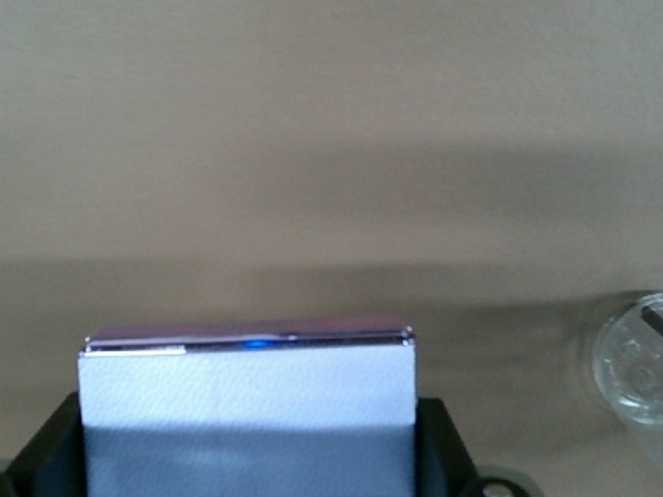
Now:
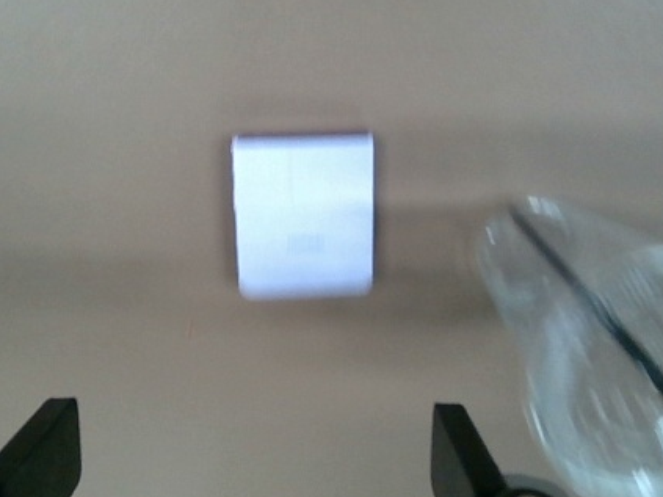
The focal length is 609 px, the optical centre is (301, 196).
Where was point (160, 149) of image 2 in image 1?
[195, 234]
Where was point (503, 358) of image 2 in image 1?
[624, 488]
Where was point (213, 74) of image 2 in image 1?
[267, 137]
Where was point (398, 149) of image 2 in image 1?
[500, 231]
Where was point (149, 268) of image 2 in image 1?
hidden
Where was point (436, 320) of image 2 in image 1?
[542, 444]
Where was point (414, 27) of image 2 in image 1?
[524, 77]
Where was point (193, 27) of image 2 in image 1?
[242, 77]
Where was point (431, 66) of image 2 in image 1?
[544, 126]
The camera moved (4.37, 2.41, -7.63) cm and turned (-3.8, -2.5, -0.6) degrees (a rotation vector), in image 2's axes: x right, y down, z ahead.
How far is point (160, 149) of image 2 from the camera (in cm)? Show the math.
Match in image 1: (195, 234)
Lens distortion: small
Without the rotation = (195, 234) rotated by (3.8, 2.5, 0.6) degrees = (222, 192)
Shift in x = 222 - 160 = 62 px
Pixels from centre = 222 - 301 = -79 px
Depth = (focal length · move right - pixels from centre · move ahead) / shift = (609 · 4.37 - (-79) · (-7.63)) / 62 = (2661.33 - 602.77) / 62 = 2058.56 / 62 = 33.2 cm
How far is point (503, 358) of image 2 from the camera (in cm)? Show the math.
Match in image 1: (624, 488)
Lens distortion: small
Without the rotation = (624, 488) rotated by (3.8, 2.5, 0.6) degrees = (646, 450)
Shift in x = 646 - 503 = 143 px
Pixels from centre = 646 - 301 = 345 px
Depth = (focal length · move right - pixels from centre · move ahead) / shift = (609 · 4.37 - 345 · (-7.63)) / 143 = (2661.33 - (-2632.35)) / 143 = 5293.68 / 143 = 37.0 cm
